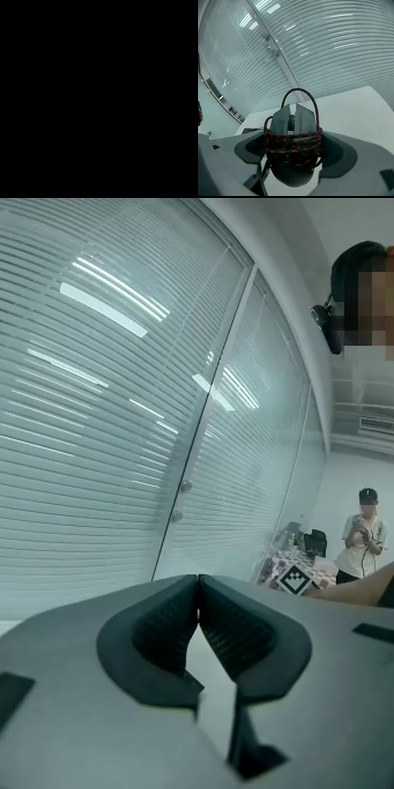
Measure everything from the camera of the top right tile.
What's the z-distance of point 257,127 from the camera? The camera is 18 inches from point 257,127.
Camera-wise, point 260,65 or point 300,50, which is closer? Looks like point 300,50.
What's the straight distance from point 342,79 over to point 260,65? About 22 inches, straight-line.
